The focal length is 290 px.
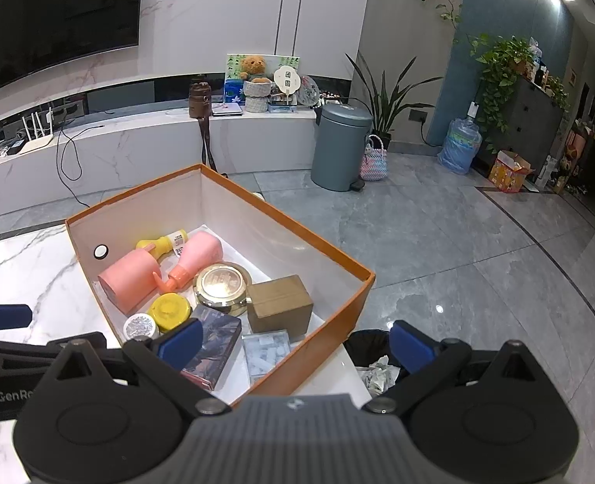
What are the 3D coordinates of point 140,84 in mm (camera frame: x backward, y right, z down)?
(-1213, -829, -843)

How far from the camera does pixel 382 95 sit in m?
1.489

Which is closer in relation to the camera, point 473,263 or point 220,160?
point 473,263

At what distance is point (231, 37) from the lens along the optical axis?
1.187 metres

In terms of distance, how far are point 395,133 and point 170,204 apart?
189.5cm

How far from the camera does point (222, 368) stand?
283 millimetres

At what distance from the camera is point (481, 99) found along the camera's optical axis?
1791 millimetres

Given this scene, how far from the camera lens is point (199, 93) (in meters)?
1.153

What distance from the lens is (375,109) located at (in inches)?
60.54

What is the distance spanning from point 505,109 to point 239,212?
94.49 inches

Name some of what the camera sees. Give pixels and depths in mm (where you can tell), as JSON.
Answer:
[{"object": "small silver jar", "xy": [139, 326], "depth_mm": 278}, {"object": "brown cube", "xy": [280, 304], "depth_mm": 282}, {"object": "dark flat box", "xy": [214, 350], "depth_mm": 283}, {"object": "black bin", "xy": [365, 343], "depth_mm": 630}, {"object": "yellow bottle", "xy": [156, 244], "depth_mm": 378}, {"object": "clear cube", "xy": [268, 350]}]

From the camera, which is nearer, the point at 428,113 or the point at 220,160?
the point at 220,160

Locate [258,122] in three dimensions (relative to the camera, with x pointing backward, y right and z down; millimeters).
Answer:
(-1312, -185, -573)

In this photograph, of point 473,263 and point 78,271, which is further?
point 473,263

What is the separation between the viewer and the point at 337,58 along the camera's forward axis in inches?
56.48

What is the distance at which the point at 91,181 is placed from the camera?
1.154 meters

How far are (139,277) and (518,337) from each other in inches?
47.53

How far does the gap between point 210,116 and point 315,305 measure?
1.180 m
